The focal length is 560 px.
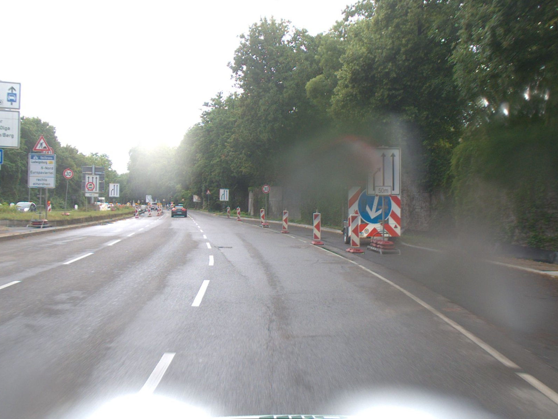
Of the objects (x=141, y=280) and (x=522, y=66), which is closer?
(x=141, y=280)

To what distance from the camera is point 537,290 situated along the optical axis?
10.2 metres

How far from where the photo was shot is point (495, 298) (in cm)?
931

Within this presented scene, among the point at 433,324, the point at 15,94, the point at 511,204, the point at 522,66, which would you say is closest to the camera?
the point at 433,324

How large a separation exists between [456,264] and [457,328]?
27.9 feet

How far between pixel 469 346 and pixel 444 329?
0.81m

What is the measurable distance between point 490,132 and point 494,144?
343 cm

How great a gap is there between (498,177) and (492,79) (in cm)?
464

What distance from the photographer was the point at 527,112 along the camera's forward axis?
24284 mm

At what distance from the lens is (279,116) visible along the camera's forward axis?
54.8m

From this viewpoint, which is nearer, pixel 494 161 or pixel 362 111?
pixel 494 161

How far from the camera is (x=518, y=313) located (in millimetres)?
8055

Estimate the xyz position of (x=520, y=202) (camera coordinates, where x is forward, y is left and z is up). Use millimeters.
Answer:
(20513, -8764, 246)

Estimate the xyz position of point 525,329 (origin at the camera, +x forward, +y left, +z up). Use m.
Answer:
(7.05, -3.07, -1.42)

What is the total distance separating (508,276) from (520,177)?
9441mm

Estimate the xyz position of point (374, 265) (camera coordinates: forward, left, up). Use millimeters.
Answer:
(14779, -2509, -1397)

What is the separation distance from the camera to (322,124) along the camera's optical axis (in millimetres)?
55549

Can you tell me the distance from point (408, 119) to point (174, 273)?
60.5 ft

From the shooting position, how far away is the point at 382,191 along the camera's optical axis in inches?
778

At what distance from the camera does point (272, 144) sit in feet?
203

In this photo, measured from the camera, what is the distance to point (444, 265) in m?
14.8

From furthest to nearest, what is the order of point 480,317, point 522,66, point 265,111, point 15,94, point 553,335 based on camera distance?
point 265,111 → point 15,94 → point 522,66 → point 480,317 → point 553,335
